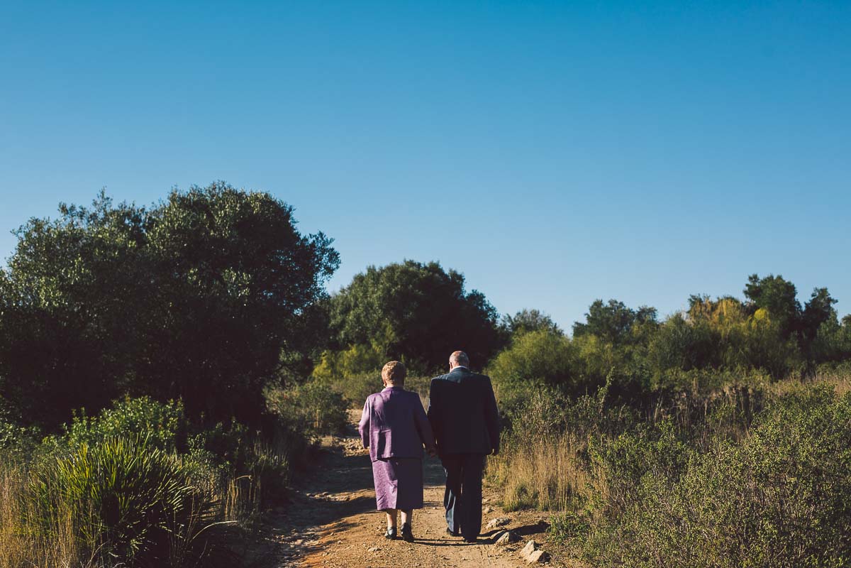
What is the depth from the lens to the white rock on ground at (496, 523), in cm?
817.2
